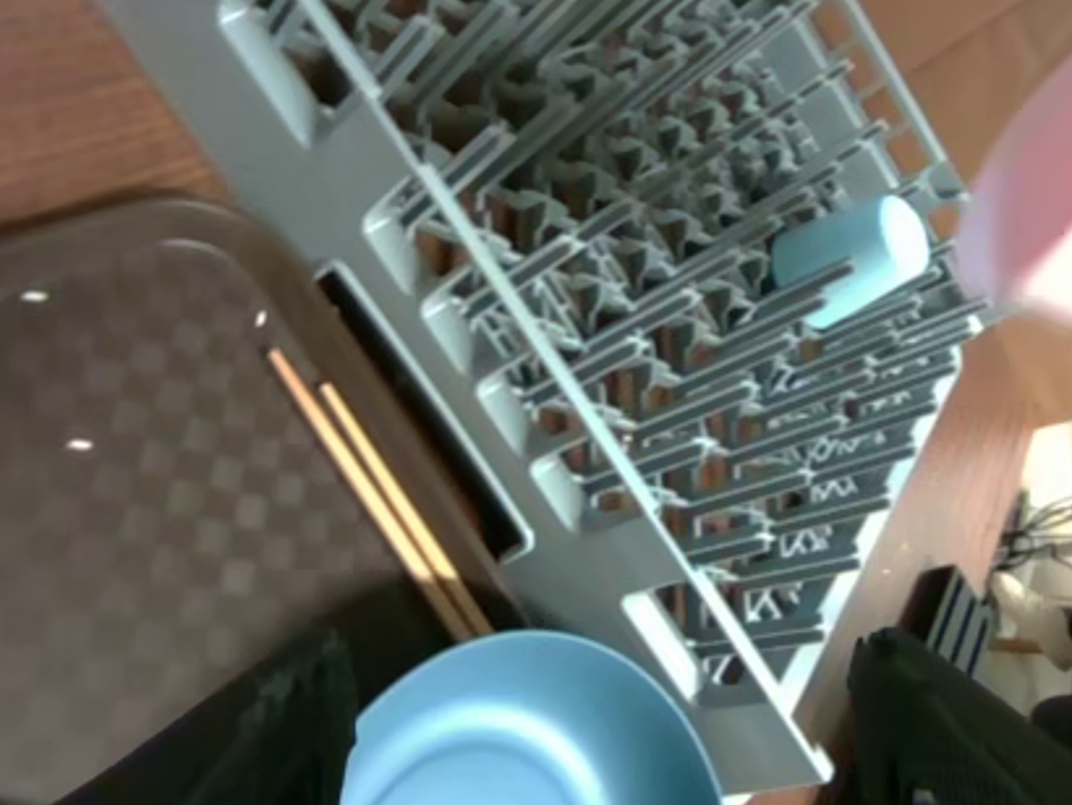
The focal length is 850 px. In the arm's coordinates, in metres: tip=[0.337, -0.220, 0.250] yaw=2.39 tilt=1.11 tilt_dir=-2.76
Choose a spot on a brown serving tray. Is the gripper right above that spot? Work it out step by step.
Brown serving tray: pixel (129, 537)
Spot straight below the gripper: (76, 760)
Gap right in the image ≈ -0.004 m
Gap up in the image ≈ 0.072 m
Image right, in the arm's axes = (cos(yaw), sin(yaw)) = (cos(2.39), sin(2.39)) = (-0.731, 0.683)
Image up, in the arm's axes = (-sin(yaw), cos(yaw)) = (-0.683, -0.731)
Move = gap right × image right + gap up × image up = -0.004 × (-0.731, 0.683) + 0.072 × (-0.683, -0.731) = (-0.046, -0.055) m
New position = tip + move = (0.337, -0.220) + (-0.046, -0.055) = (0.291, -0.275) m
Length of the move = √((-0.046)² + (-0.055)²) = 0.072 m
Lined up (within 0.02 m)? 0.072 ≥ 0.02, so no
